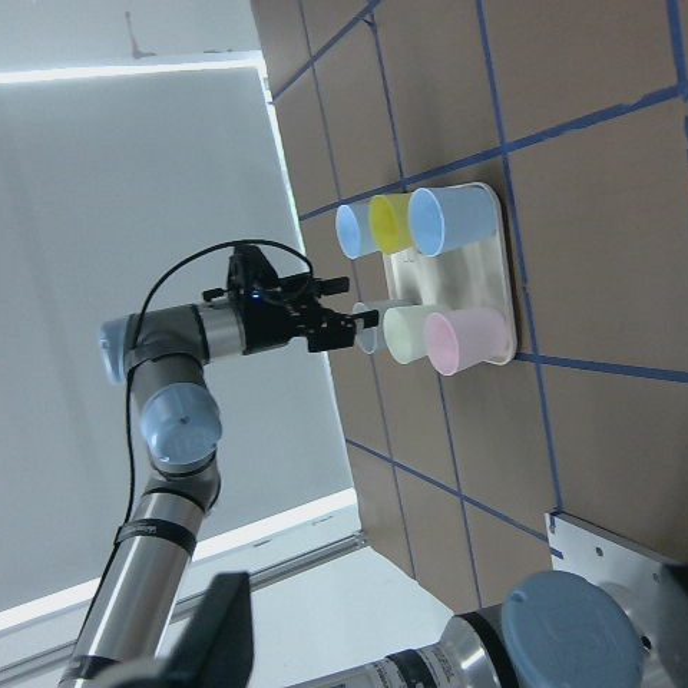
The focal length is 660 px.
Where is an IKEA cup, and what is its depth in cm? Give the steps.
Position in the image: (450, 218)
Edges: (410, 223), (496, 215)
Size in the image = √((496 − 410)² + (223 − 215)²) = 86 px
Actual size ≈ 10.0 cm
Distance from the camera = focal length × actual size / size in the image = 660 × 10.0 / 86 = 76.7 cm
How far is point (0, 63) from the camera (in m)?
1.88
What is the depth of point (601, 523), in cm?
73.9
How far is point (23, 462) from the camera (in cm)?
199.8
